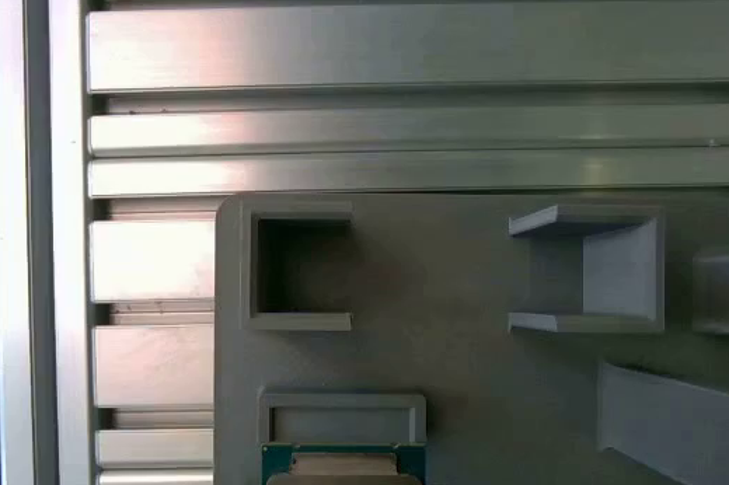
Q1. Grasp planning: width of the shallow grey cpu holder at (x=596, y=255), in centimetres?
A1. Around 4.6 centimetres.

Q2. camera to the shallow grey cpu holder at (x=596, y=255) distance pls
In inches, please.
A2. Around 7.7 inches.

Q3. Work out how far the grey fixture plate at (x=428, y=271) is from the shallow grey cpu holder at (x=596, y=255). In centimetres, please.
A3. Around 5.9 centimetres.

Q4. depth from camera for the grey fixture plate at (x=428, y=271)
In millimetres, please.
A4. Around 204 millimetres.

